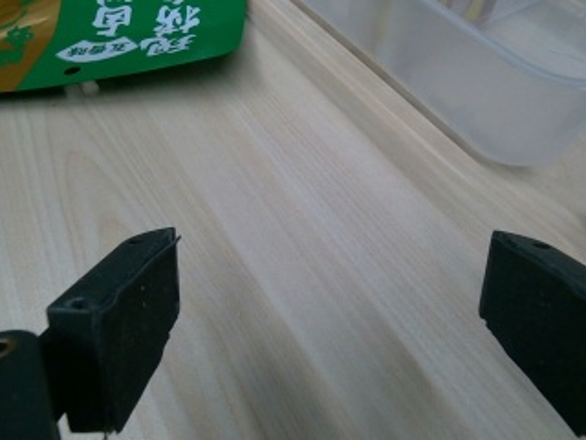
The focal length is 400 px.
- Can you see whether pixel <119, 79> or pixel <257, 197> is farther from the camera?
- I think pixel <119, 79>.
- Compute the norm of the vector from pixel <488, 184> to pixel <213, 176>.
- It comes to 4.5 in.
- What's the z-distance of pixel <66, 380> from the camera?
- It's 2.5 in away.
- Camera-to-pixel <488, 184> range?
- Roughly 6.4 in.
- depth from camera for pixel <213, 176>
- About 6.6 in.
